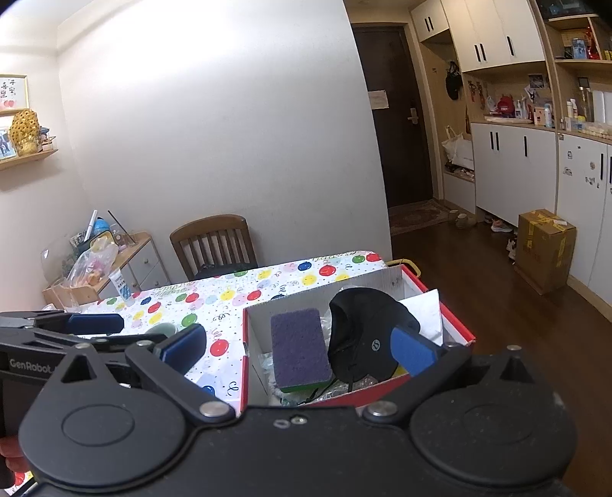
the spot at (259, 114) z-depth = 121 cm.
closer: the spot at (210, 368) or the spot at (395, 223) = The spot at (210, 368).
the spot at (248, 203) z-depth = 139 cm.
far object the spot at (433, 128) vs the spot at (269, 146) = The spot at (433, 128).
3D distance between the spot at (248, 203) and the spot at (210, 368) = 103 cm.
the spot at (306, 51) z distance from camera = 109 cm.
